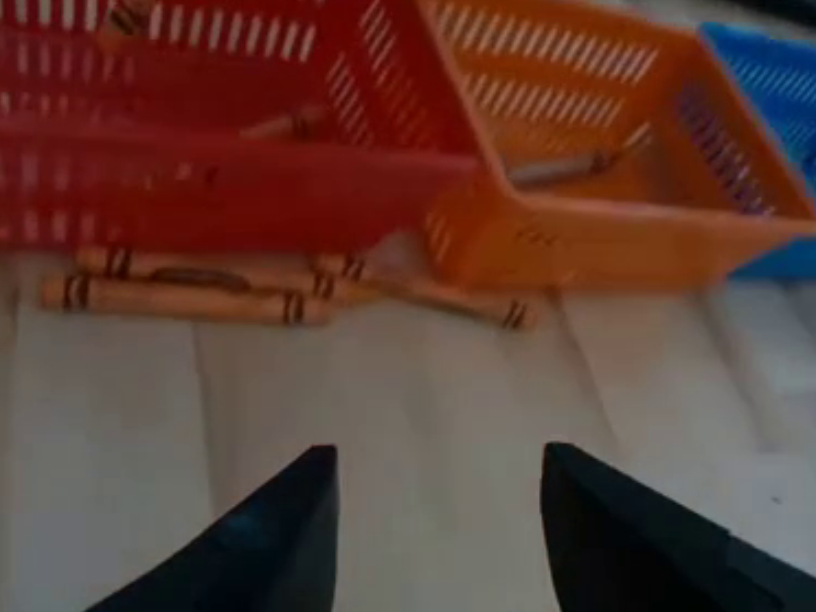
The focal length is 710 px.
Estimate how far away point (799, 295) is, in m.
0.338
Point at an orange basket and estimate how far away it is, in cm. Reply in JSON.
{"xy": [588, 82], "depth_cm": 31.0}
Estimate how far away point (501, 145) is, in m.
0.309
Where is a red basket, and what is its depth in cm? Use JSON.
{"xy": [71, 148], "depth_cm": 16.1}
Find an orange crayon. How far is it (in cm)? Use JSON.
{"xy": [71, 292], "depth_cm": 19.2}
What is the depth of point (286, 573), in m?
0.068
